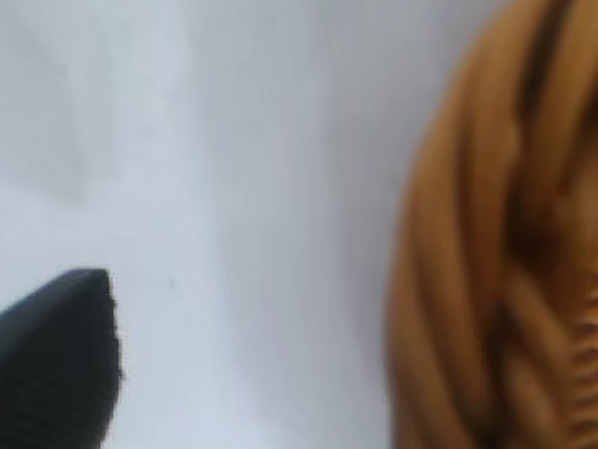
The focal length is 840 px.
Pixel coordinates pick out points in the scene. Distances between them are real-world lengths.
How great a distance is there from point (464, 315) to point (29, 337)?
0.263ft

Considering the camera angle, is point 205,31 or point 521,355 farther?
point 521,355

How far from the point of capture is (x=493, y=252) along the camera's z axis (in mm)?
151

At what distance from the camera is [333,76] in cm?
13.7

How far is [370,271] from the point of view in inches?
5.96

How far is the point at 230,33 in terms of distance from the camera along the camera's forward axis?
13.4 cm

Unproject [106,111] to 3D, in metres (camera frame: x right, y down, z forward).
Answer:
(-0.031, -0.018, 0.138)

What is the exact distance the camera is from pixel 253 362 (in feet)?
0.509

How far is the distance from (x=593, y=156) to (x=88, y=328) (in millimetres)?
90

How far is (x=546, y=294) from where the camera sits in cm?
15.5

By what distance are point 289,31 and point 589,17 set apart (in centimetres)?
5.2

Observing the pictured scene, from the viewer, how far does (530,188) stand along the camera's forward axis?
0.484 ft

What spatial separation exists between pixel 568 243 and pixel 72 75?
91 mm

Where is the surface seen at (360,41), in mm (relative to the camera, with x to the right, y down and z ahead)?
(10, -30, 136)

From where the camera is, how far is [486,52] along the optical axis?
13.9 cm

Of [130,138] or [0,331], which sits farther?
[130,138]

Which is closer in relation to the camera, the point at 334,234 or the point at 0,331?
the point at 0,331

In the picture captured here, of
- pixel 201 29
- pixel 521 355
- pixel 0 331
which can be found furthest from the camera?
pixel 521 355

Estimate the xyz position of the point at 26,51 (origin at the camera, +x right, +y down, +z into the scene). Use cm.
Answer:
(-4.2, -2.7, 13.3)

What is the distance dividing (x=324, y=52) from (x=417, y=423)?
7.2 cm

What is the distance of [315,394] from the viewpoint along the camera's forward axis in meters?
0.159

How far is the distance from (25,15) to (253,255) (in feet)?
0.174

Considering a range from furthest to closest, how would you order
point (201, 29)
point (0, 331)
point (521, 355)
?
1. point (521, 355)
2. point (201, 29)
3. point (0, 331)
